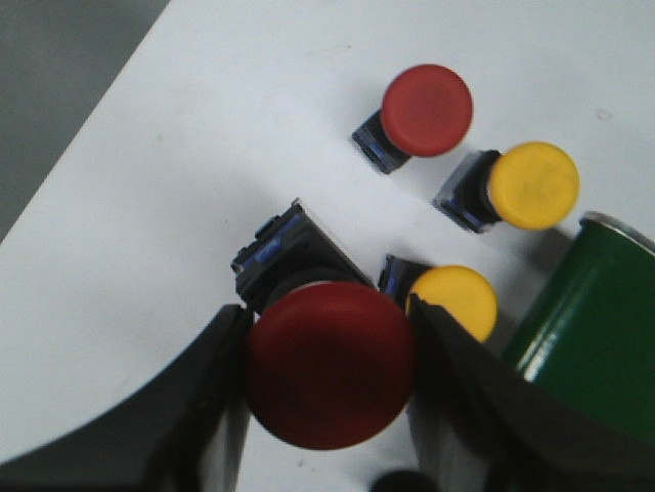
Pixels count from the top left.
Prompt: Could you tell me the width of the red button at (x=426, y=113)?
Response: About 3.8 centimetres

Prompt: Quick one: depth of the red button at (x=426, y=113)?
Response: About 20.6 centimetres

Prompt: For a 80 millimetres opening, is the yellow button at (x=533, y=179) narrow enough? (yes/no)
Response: Yes

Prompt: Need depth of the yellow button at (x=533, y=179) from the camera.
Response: About 21.1 centimetres

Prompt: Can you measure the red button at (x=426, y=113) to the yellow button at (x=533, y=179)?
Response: About 5.3 centimetres

